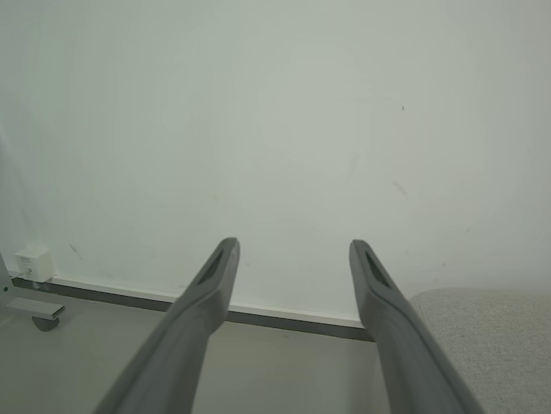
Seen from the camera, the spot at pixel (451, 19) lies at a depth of 48.6 cm.
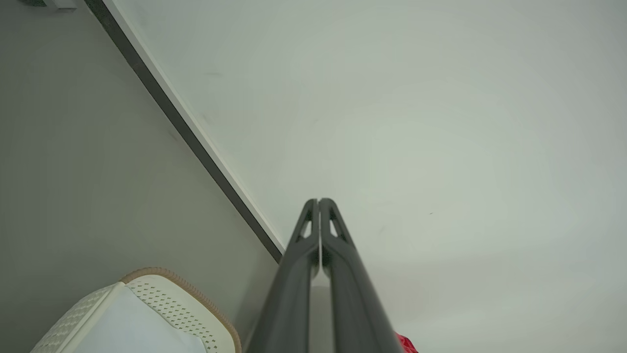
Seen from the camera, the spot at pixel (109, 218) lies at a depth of 45.8 cm.
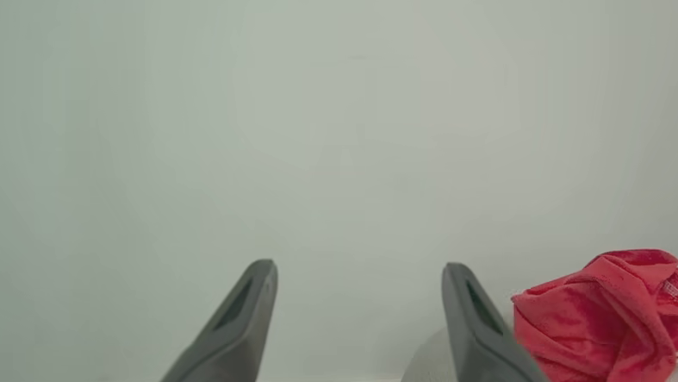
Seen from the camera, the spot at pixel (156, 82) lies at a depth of 61.4 cm.
